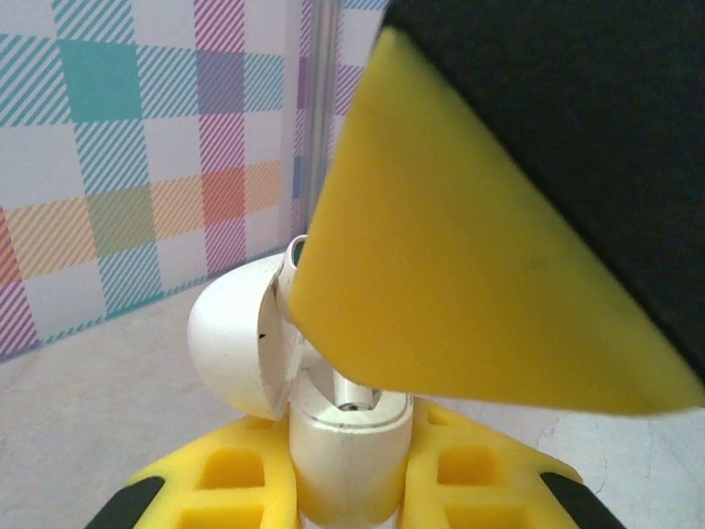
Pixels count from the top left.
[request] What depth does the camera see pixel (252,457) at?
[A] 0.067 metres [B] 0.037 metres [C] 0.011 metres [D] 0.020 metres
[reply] [A] 0.067 metres
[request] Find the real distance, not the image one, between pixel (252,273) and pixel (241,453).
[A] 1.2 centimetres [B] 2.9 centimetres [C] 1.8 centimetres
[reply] [B] 2.9 centimetres
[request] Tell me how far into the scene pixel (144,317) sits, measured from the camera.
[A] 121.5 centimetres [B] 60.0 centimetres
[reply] [B] 60.0 centimetres
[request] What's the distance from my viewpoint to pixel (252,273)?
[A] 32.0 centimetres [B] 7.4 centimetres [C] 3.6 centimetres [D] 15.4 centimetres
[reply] [B] 7.4 centimetres
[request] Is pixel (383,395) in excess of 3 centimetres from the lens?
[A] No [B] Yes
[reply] [B] Yes
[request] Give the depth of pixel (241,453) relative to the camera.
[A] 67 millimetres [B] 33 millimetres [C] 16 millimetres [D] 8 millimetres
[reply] [A] 67 millimetres
